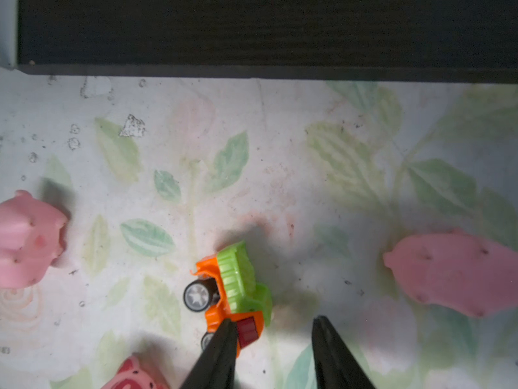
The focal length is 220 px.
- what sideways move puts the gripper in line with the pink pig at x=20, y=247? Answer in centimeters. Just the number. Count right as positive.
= -13.4
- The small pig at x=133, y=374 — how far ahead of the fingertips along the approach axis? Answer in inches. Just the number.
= 0.2
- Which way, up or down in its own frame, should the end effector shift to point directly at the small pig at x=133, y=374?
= down
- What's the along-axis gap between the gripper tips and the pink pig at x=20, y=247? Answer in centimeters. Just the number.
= 3.0
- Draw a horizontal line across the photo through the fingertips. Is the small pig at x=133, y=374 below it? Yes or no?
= yes
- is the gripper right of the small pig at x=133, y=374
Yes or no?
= yes
